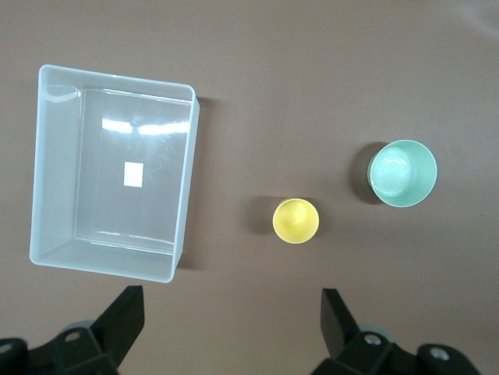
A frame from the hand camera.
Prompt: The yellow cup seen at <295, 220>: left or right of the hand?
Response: Right.

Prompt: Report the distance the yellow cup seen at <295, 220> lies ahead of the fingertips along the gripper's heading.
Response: 16.5 in.

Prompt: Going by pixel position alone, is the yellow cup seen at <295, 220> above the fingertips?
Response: Yes.

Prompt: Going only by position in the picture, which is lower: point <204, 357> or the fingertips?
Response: Point <204, 357>.

